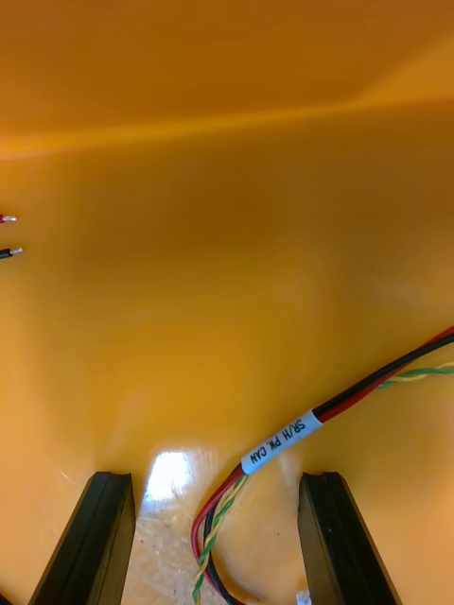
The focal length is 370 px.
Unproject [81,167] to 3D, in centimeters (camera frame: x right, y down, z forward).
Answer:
(-2.9, -2.9, 7.9)

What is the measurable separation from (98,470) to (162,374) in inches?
1.34

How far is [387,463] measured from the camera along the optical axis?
0.322ft

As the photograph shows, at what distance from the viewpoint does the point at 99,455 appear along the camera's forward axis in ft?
0.324

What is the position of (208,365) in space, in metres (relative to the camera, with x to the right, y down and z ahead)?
(-0.003, 0.015, 0.091)

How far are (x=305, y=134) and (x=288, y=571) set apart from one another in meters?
0.118

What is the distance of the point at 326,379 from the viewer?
0.092 metres

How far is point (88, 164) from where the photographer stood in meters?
0.079

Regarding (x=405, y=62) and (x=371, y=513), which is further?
(x=371, y=513)

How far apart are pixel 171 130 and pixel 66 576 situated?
0.299ft

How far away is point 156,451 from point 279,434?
3.3 centimetres

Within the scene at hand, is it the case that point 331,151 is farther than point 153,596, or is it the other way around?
point 153,596

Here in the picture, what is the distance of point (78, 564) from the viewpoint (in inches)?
2.89

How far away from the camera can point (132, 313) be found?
8.8cm

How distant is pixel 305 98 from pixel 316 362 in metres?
0.058

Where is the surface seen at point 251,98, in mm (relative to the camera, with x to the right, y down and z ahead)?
(6, -41, 74)

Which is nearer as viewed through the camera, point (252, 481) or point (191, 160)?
point (191, 160)

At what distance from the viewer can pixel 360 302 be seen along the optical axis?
3.41 inches

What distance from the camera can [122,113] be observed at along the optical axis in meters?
0.075

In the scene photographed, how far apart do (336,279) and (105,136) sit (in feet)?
0.193

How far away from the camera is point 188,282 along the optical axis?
0.086m
